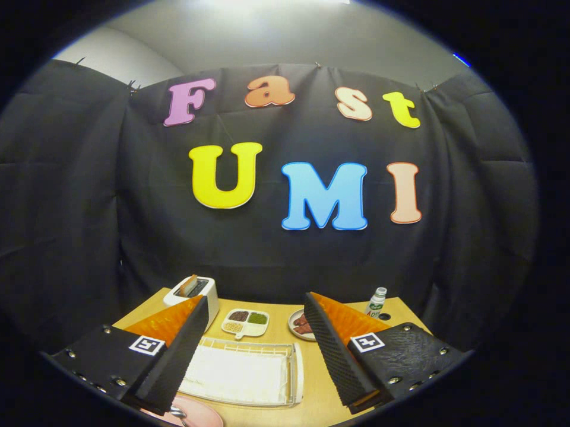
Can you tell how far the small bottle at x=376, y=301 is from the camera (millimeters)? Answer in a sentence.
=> The depth of the small bottle at x=376, y=301 is 491 mm.
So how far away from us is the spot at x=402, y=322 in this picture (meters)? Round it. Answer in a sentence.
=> The range from the camera to the spot at x=402, y=322 is 0.51 m.
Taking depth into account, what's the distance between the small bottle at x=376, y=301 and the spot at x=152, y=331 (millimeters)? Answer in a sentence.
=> The small bottle at x=376, y=301 and the spot at x=152, y=331 are 602 mm apart.
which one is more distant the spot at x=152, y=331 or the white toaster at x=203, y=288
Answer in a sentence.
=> Of the pair the spot at x=152, y=331 and the white toaster at x=203, y=288, the one farther out is the white toaster at x=203, y=288.
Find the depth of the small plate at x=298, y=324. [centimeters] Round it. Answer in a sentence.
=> The small plate at x=298, y=324 sits 57 cm from the camera.
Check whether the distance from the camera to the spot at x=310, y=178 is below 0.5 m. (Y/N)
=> N
